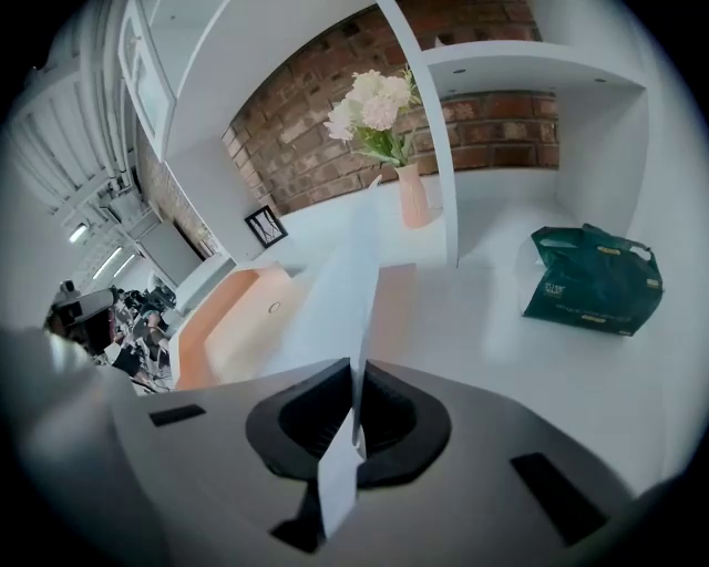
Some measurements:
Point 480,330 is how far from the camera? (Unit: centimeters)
about 15.4 cm
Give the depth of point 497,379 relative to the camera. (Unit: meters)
about 0.115 m
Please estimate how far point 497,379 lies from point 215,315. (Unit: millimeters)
about 574 mm
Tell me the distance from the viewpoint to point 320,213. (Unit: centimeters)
about 54.0 cm
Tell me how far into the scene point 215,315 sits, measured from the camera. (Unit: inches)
about 14.7 in
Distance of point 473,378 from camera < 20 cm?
yes
